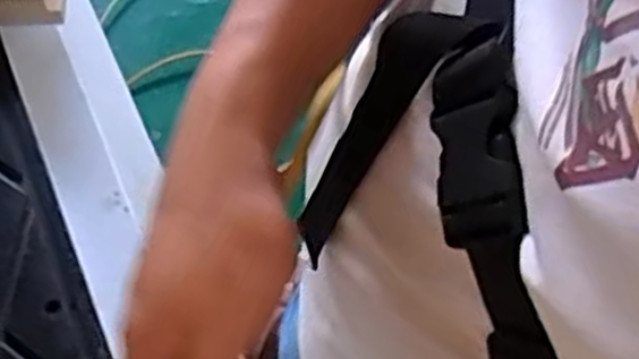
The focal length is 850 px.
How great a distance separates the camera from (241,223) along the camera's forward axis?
0.336 meters

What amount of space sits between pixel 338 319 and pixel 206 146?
177mm

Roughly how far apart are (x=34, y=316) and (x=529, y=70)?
402 mm

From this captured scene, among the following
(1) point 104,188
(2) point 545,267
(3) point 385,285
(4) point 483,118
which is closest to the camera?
(2) point 545,267

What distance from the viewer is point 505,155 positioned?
0.327 metres

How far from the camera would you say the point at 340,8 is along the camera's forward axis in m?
0.386

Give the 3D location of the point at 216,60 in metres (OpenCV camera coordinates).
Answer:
(-0.044, -0.051, 0.363)

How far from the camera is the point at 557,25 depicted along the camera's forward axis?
29.0cm

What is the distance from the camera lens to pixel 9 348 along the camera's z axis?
55.9cm

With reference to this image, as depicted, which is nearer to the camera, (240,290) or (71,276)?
(240,290)

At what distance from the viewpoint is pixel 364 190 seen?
1.359 ft

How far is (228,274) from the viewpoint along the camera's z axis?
335mm

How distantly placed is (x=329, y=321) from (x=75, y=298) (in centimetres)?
19.4

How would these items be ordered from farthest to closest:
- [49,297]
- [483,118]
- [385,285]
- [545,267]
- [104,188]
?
1. [104,188]
2. [49,297]
3. [385,285]
4. [483,118]
5. [545,267]

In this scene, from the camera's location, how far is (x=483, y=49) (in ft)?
1.105

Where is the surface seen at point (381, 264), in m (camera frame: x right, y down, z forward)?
(0.029, 0.040, 0.415)

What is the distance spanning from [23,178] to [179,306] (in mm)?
329

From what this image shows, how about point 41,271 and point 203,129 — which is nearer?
point 203,129

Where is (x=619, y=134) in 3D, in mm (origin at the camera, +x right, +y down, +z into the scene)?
(79, -12, 237)

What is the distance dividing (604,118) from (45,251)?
452 mm

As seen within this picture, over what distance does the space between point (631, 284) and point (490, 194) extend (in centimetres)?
9.3

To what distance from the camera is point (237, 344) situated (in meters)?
0.341

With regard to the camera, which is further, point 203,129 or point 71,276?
point 71,276
